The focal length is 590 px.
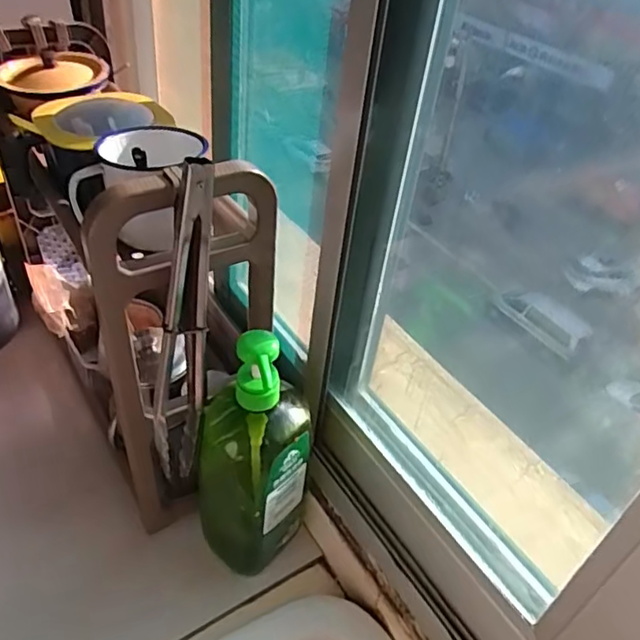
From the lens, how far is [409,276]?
0.521 metres

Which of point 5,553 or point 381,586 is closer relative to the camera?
point 381,586

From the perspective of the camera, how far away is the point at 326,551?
0.604 m

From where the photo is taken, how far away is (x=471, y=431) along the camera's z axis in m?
0.703

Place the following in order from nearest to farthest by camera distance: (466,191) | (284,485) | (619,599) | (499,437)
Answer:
(619,599) → (466,191) → (284,485) → (499,437)

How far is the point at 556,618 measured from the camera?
38.9 cm

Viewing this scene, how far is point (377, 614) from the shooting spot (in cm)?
56.1

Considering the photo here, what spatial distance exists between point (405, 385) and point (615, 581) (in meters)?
0.422

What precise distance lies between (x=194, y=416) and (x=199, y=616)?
0.749 ft

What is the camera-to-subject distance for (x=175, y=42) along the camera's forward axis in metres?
1.277

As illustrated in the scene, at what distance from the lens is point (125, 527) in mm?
637

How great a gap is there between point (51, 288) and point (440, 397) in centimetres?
51.0

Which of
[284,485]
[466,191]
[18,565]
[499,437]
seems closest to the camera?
[466,191]

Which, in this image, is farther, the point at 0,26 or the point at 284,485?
the point at 0,26

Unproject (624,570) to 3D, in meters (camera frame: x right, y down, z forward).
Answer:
(0.169, 0.139, 0.326)

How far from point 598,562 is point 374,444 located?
0.223 meters

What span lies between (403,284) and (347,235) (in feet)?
0.261

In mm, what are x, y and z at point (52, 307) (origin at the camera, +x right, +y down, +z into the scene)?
(-330, -15, 723)

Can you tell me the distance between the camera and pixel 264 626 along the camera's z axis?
0.541 m

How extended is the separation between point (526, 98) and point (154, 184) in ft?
0.875

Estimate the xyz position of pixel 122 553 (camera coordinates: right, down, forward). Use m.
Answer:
(-0.208, 0.247, 0.618)

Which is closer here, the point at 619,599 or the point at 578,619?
the point at 619,599

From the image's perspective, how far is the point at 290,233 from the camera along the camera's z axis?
859 mm
